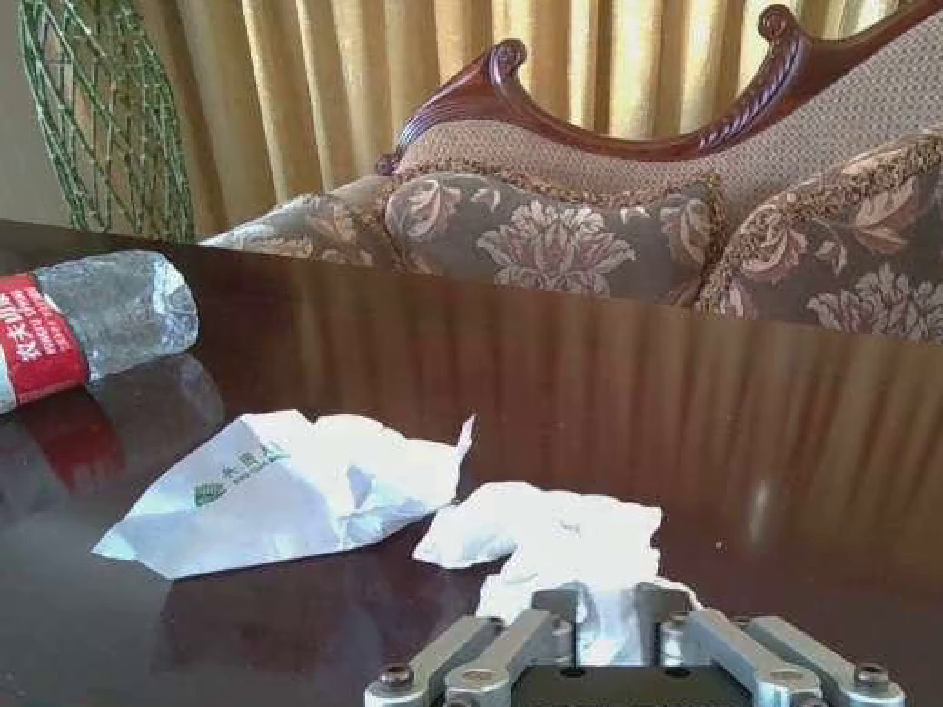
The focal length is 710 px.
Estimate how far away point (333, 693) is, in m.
0.217
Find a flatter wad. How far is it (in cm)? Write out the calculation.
Location: (293, 487)
Edge pixels: (130, 510), (466, 455)
Apparent span = sqrt((466 - 130)^2 + (510 - 455)^2) = 340 px
Real span ≈ 13.0 cm
Depth = focal length * real span / apparent span = 710 * 13.0 / 340 = 27.1 cm
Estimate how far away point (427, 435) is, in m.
0.343
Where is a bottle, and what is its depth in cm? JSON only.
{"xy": [89, 324], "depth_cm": 35.3}
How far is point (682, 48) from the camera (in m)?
1.920
